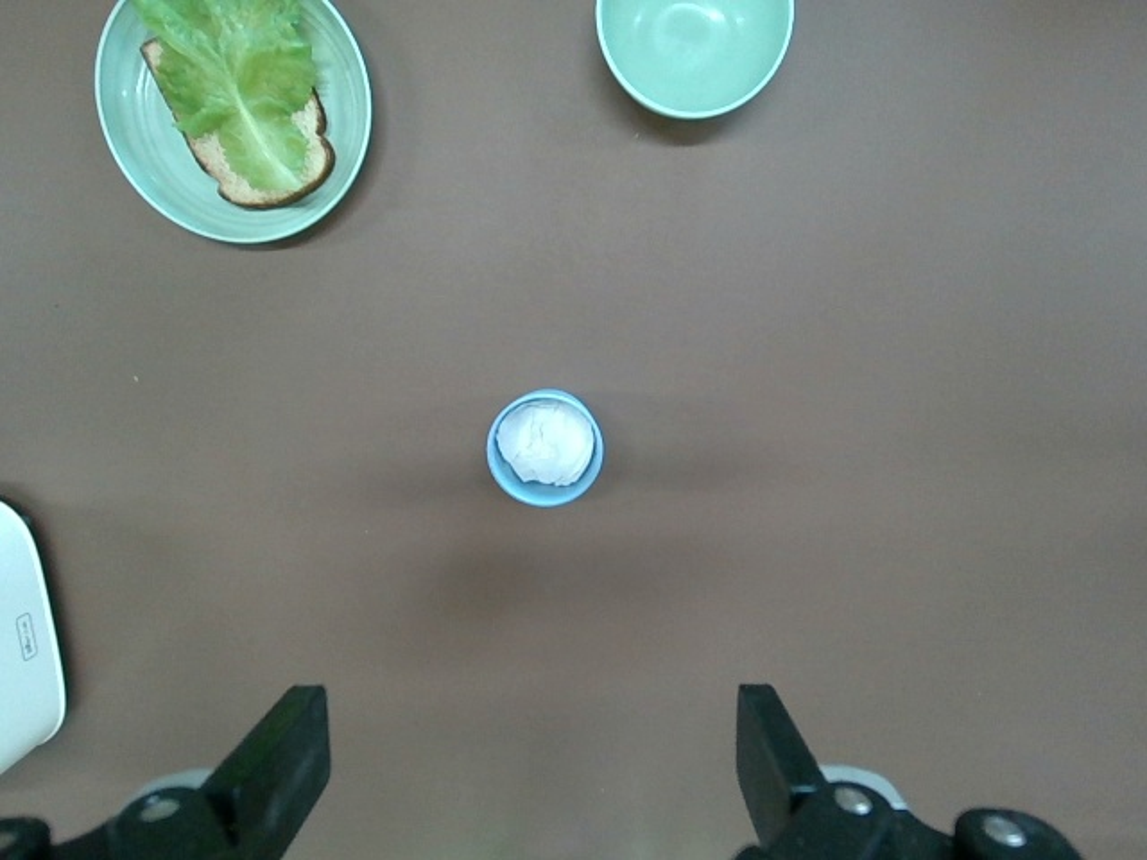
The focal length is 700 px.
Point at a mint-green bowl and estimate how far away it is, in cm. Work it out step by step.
Location: (690, 58)
Edge pixels: (606, 60), (780, 60)
Apparent size = 780 - 606 = 174 px
Actual size: about 12.1 cm
Depth = focal length * actual size / apparent size = 700 * 12.1 / 174 = 48.7 cm
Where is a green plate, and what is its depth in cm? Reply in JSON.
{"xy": [153, 156], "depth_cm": 52.0}
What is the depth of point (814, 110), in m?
0.53
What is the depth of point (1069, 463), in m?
0.59
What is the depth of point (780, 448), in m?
0.58
